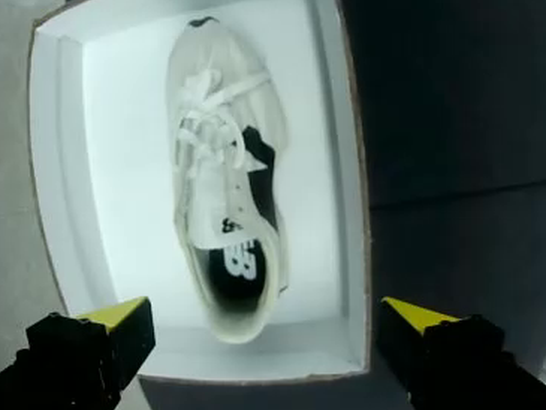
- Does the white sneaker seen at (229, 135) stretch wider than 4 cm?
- yes
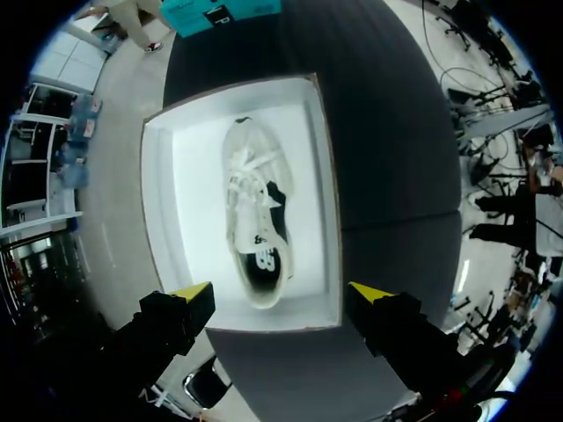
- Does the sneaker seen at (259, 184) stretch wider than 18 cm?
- no
